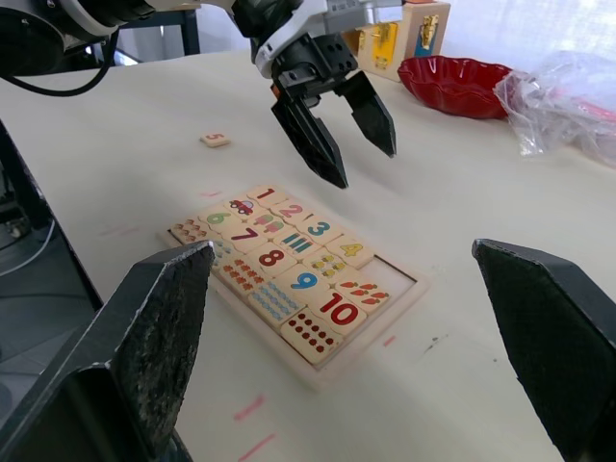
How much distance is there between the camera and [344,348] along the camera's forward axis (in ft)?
0.797

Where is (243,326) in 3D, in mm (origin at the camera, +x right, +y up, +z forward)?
(-44, -66, 255)

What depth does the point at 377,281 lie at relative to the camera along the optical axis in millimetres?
291

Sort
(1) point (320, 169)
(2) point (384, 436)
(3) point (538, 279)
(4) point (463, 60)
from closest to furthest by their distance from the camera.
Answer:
(3) point (538, 279) → (2) point (384, 436) → (1) point (320, 169) → (4) point (463, 60)

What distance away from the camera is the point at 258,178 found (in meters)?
0.410

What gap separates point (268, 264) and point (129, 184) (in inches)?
7.69

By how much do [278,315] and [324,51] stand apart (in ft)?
0.667

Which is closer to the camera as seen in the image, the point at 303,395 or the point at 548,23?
the point at 303,395

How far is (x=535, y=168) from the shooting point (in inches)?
17.65

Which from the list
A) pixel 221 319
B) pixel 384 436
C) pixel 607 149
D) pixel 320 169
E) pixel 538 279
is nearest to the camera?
pixel 538 279

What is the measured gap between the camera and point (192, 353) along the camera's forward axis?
85 mm

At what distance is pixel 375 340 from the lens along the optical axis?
0.822 feet

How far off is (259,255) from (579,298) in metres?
0.257

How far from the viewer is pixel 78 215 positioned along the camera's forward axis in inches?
13.62

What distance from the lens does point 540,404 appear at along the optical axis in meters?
0.075

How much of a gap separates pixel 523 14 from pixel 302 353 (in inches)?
32.46

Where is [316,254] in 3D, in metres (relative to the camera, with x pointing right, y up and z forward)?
(0.006, -0.021, 0.310)

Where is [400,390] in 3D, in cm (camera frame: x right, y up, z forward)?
(5.6, -9.7, 22.4)

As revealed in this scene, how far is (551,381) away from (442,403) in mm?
167

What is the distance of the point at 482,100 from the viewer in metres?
0.526

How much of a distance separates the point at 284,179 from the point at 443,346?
0.238m

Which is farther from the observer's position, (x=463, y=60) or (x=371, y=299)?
(x=463, y=60)

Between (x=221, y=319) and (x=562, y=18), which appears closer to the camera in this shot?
(x=221, y=319)
